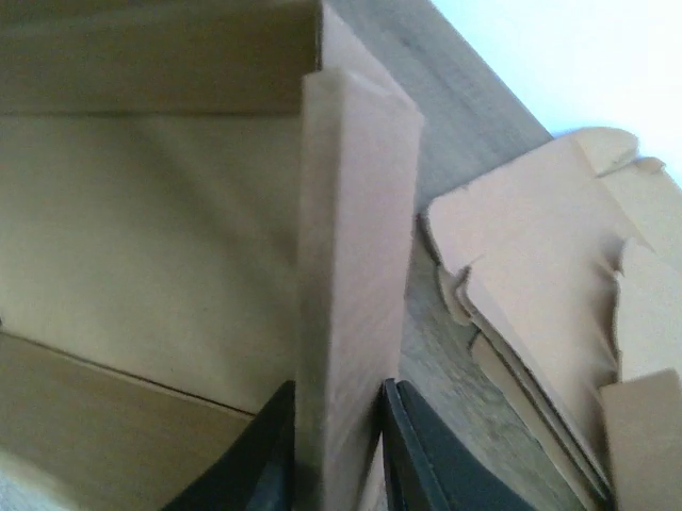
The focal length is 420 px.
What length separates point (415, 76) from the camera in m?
0.410

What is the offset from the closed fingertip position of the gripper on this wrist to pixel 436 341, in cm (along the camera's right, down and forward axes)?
(6.8, 2.7, 20.2)

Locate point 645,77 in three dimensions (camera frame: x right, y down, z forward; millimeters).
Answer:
(309, -180, 415)

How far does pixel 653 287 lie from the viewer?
0.392 m

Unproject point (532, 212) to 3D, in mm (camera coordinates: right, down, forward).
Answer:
(180, -40, 386)

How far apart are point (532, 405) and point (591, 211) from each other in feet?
0.781

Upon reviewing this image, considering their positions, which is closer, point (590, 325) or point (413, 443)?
point (413, 443)

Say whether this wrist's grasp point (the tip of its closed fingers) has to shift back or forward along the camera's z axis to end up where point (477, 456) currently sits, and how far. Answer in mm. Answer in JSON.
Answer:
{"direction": "forward", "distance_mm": 180}

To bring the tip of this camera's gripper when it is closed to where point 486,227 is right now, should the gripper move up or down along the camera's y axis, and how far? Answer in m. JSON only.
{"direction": "up", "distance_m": 0.058}

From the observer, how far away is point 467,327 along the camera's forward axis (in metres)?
0.313

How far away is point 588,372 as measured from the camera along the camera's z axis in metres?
0.333

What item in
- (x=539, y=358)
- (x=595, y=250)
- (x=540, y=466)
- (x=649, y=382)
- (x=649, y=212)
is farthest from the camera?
(x=649, y=212)

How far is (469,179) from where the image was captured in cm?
38.2

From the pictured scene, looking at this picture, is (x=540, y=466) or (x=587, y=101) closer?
(x=540, y=466)

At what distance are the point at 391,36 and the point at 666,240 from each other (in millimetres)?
362

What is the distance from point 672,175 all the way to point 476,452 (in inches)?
15.27

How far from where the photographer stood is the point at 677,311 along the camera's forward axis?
39.4 centimetres

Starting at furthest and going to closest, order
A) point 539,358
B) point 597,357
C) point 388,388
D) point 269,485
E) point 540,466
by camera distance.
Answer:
point 597,357, point 539,358, point 540,466, point 388,388, point 269,485

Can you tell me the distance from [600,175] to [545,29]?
0.171m

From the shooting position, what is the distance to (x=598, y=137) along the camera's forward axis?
0.457m

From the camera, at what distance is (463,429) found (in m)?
0.273

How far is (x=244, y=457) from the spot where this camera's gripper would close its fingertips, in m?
0.038

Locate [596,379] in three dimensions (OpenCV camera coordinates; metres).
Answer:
(0.208, 0.101, 0.333)

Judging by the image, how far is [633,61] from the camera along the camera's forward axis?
414 mm

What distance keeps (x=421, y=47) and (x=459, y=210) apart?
20.4cm

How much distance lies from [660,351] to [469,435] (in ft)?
0.727
